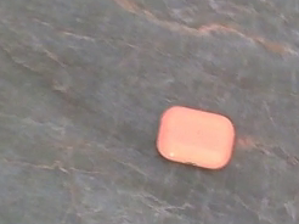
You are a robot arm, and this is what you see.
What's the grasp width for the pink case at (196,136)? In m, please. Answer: about 0.060 m
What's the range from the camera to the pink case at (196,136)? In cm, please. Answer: about 37.2 cm
